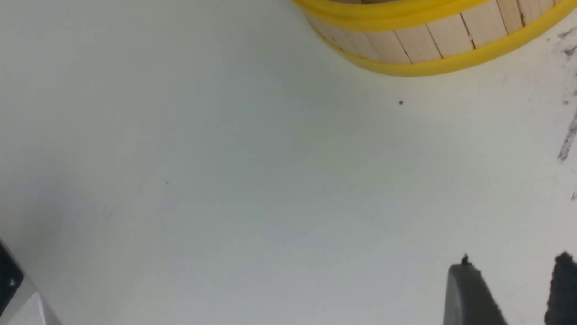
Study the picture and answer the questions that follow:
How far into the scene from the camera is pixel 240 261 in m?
0.349

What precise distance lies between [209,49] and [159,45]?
6.8 centimetres

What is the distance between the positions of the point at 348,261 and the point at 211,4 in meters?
0.278

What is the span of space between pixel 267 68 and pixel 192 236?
0.469ft

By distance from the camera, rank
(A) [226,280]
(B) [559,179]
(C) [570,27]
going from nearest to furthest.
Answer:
(B) [559,179], (C) [570,27], (A) [226,280]

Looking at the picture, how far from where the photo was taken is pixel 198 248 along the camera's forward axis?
0.373 meters

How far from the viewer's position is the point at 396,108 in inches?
12.63

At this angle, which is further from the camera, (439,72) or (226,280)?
(226,280)

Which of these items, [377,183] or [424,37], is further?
[377,183]

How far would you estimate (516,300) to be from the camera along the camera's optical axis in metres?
0.245

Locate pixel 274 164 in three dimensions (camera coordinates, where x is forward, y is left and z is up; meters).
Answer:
(0.361, 0.010, -0.002)

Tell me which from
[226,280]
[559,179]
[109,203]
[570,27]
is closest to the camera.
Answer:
[559,179]

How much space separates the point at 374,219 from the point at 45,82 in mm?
438

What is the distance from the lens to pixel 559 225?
0.246m

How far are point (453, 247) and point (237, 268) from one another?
0.152 metres

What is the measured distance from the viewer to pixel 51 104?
55.4 centimetres

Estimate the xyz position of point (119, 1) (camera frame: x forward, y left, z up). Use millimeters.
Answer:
(544, 177, 169)

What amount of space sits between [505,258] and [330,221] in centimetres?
10.9

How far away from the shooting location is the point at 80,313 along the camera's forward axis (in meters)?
0.420

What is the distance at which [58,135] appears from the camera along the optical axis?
0.525 meters

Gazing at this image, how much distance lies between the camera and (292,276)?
0.322m

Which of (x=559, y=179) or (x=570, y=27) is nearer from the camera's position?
(x=559, y=179)

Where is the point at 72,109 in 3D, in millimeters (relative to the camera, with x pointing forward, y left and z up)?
(527, 221, 54)
